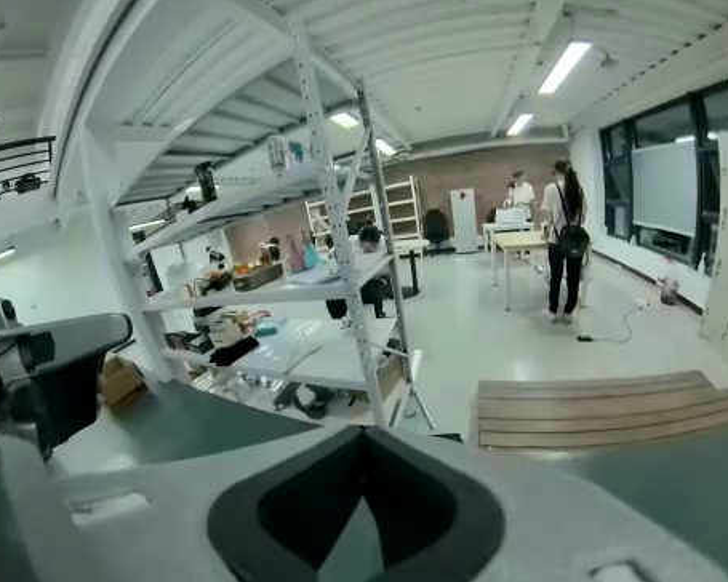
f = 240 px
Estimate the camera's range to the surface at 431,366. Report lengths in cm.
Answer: 190.0 cm
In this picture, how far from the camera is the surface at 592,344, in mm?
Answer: 1587 mm
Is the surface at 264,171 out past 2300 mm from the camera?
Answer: Yes
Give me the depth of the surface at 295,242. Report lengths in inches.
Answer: 46.9 in
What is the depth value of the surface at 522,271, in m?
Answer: 3.647 m
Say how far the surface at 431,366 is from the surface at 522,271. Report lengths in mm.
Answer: 2900 mm
